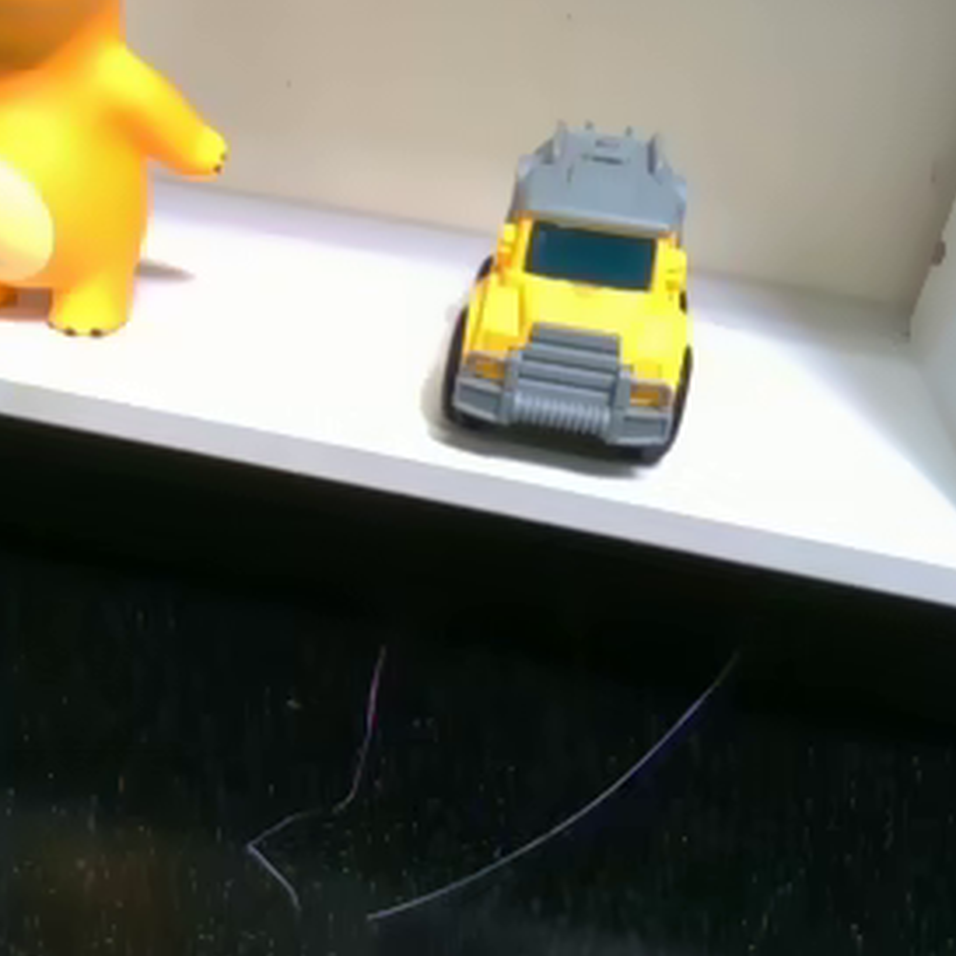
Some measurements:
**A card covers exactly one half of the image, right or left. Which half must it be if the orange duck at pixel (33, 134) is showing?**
right

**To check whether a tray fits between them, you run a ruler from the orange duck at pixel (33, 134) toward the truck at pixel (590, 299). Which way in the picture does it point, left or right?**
right

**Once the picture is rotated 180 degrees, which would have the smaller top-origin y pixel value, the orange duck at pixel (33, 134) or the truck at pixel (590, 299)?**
the truck

